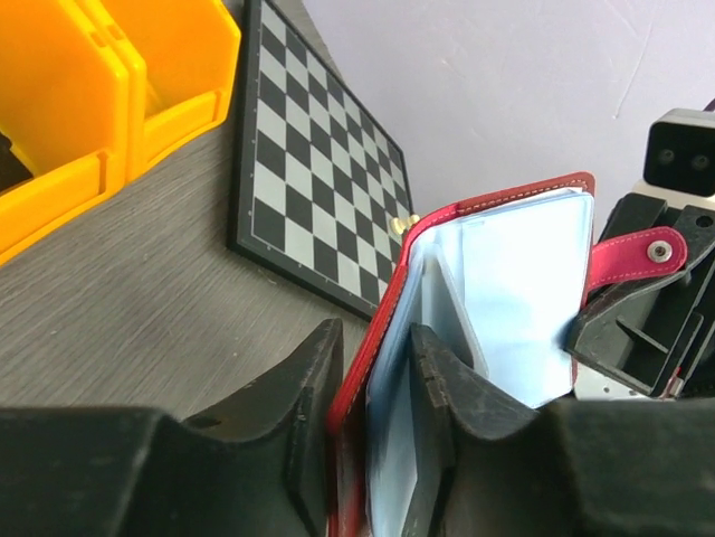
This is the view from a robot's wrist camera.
(1) Determine the left-right offset of the red card holder at column 620, row 263 from the fingertips. Answer in centimeters.
Solution: 11.5 cm right, roughly.
(2) How far is the red card holder at column 620, row 263 in front of your fingers, counting only the gripper's forward direction, in centimeters?
Solution: 6.4 cm.
